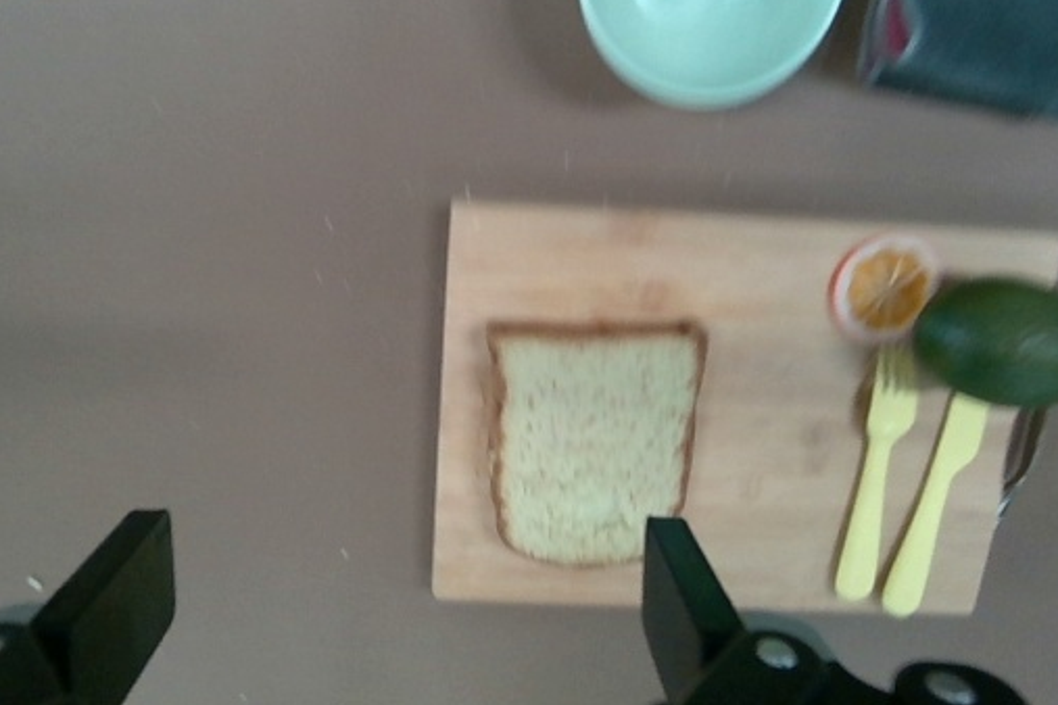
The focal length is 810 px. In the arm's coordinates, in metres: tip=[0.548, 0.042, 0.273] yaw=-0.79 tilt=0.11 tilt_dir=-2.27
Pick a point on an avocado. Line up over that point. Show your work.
Avocado: pixel (1008, 341)
Going straight down, the gripper lands at: (437, 237)
Error right in the picture ≈ 0.270 m
Error up in the picture ≈ -0.040 m
Picture right, in the arm's axes = (cos(yaw), sin(yaw)) = (cos(-0.79), sin(-0.79)) = (0.704, -0.710)
Picture up, in the arm's axes = (-sin(yaw), cos(yaw)) = (0.710, 0.704)
Move = error right × picture right + error up × picture up = 0.270 × (0.704, -0.710) + (-0.040) × (0.710, 0.704) = (0.162, -0.220) m
Goal = tip + move = (0.548, 0.042) + (0.162, -0.220) = (0.710, -0.178) m
Distance to move = √(0.162² + (-0.220)²) = 0.273 m
Lined up to begin with (within 0.02 m)? 0.273 ≥ 0.02, so no
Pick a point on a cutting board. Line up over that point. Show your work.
Cutting board: pixel (785, 382)
Going straight down, the gripper lands at: (437, 237)
Error right in the picture ≈ 0.190 m
Error up in the picture ≈ -0.083 m
Picture right, in the arm's axes = (cos(yaw), sin(yaw)) = (cos(-0.79), sin(-0.79)) = (0.704, -0.710)
Picture up, in the arm's axes = (-sin(yaw), cos(yaw)) = (0.710, 0.704)
Move = error right × picture right + error up × picture up = 0.190 × (0.704, -0.710) + (-0.083) × (0.710, 0.704) = (0.075, -0.193) m
Goal = tip + move = (0.548, 0.042) + (0.075, -0.193) = (0.623, -0.151) m
Distance to move = √(0.075² + (-0.193)²) = 0.207 m
Lined up to begin with (within 0.02 m)? 0.207 ≥ 0.02, so no
